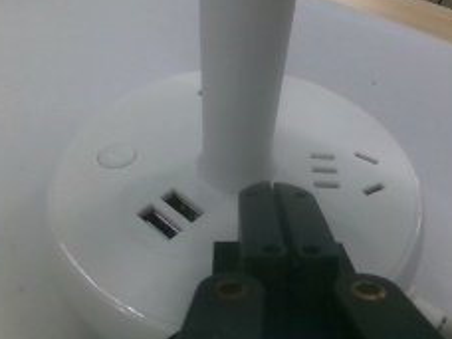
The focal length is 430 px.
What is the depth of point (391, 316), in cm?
6.4
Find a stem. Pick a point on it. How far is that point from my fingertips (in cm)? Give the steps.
Where the fingertips would meet: pixel (267, 221), depth: about 11.2 cm
Stem: pixel (240, 68), depth: about 8.2 cm
Ahead = object depth - fingertip depth = 8.2 - 11.2 = -3.0 cm
Right of the fingertips: about -0.7 cm
Down from the fingertips: about -3.1 cm
Distance = sqrt(ahead^2 + right^2 + down^2) = sqrt((-3.0)^2 + (-0.7)^2 + (-3.1)^2) = 4.4 cm
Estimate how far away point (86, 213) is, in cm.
11.9
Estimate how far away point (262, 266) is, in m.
0.077
